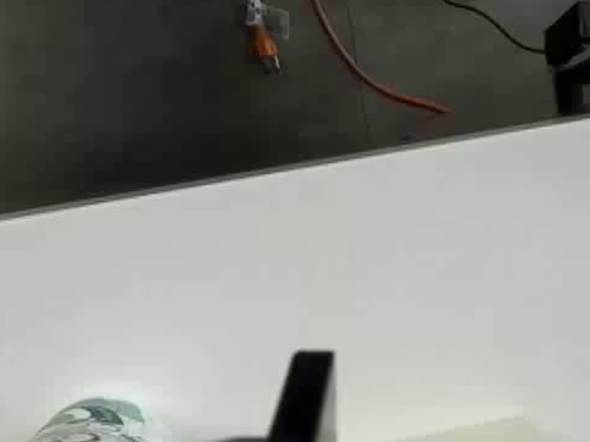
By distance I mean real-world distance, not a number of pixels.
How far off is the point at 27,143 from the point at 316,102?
0.375m

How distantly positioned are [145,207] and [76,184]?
0.820 metres

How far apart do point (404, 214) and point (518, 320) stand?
80mm

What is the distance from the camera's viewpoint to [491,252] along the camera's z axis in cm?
43.4

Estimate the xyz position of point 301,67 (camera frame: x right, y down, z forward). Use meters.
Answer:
(0.012, -0.205, 1.222)

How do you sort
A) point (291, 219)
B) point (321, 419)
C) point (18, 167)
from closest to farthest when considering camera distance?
point (321, 419)
point (291, 219)
point (18, 167)

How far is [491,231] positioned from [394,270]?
5.2 centimetres

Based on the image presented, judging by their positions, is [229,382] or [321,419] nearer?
[321,419]

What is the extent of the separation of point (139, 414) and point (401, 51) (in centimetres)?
90.5

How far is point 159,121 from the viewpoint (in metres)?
1.214

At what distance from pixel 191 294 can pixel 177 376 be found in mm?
40

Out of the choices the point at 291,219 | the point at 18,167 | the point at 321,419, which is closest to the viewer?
the point at 321,419

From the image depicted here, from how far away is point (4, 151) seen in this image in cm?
120.3

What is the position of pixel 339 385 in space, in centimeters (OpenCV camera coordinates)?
(2.2, 8.1, 43.5)

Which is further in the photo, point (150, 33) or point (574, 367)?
point (150, 33)

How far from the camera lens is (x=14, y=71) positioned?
1.198 m

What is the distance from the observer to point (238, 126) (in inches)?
48.07

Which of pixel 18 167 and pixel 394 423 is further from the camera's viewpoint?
pixel 18 167

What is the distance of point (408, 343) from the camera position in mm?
436

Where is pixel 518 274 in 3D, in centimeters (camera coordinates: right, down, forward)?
(11.2, 2.7, 43.6)

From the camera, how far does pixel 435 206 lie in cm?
43.0

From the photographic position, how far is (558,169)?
17.05 inches

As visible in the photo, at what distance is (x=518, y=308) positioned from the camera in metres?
0.438
